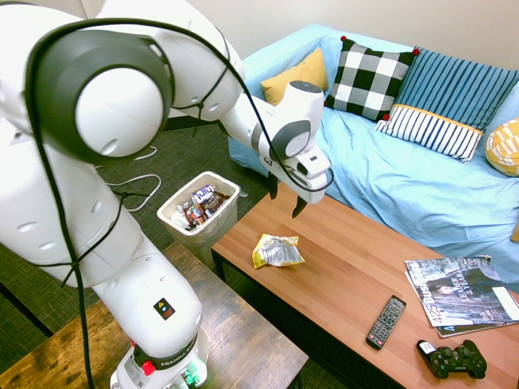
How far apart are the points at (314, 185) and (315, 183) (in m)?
0.006
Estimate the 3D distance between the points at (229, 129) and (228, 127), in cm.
0.4
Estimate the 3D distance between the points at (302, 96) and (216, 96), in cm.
26.2
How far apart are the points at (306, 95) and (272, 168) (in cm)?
25.0
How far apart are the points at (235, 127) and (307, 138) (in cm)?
14.6
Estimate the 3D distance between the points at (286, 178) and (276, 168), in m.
0.039
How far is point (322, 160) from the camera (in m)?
0.705
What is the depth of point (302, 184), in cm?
74.2
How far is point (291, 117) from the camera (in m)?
0.596
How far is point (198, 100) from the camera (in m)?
0.396
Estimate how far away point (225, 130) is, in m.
0.660
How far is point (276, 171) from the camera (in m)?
0.807
